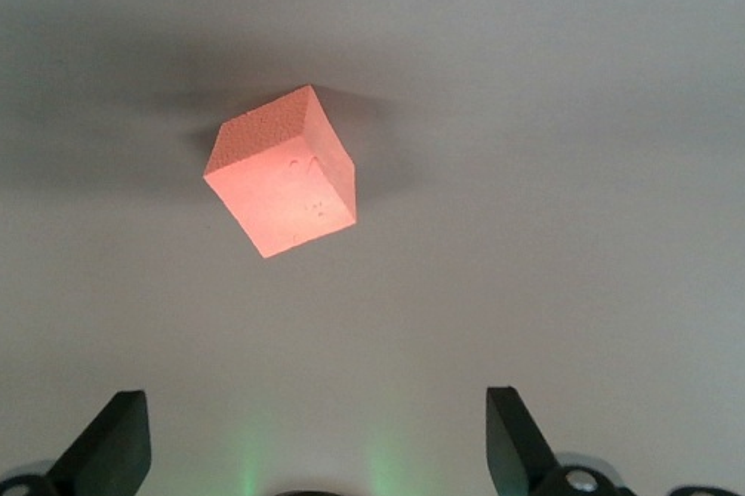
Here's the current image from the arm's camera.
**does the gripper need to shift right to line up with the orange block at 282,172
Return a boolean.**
False

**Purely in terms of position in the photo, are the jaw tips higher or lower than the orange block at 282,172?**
Lower.

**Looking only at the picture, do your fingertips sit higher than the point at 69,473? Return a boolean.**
True.

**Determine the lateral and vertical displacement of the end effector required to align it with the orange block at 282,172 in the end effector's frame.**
0.027 m to the left, 0.052 m up.

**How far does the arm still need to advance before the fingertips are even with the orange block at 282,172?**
0.146 m.

